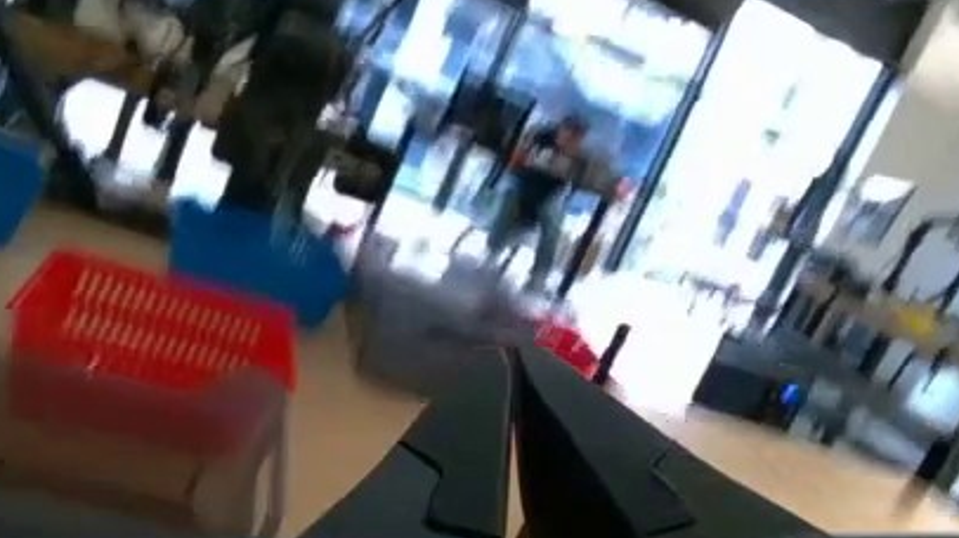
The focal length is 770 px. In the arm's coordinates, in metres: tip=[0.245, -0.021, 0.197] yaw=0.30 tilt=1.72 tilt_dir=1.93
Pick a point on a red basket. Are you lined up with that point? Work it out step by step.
Red basket: pixel (114, 324)
Going straight down, the gripper lands: below the image
Gap right in the image ≈ -0.168 m
Gap up in the image ≈ 0.354 m
Image right, in the arm's axes = (cos(yaw), sin(yaw)) = (cos(0.30), sin(0.30)) = (0.955, 0.296)
Image up, in the arm's axes = (-sin(yaw), cos(yaw)) = (-0.296, 0.955)
Move = gap right × image right + gap up × image up = -0.168 × (0.955, 0.296) + 0.354 × (-0.296, 0.955) = (-0.265, 0.288) m
Target = tip + move = (0.245, -0.021) + (-0.265, 0.288) = (-0.020, 0.267) m
Length of the move = √((-0.265)² + 0.288²) = 0.391 m
Lined up (within 0.02 m)? 0.391 ≥ 0.02, so no
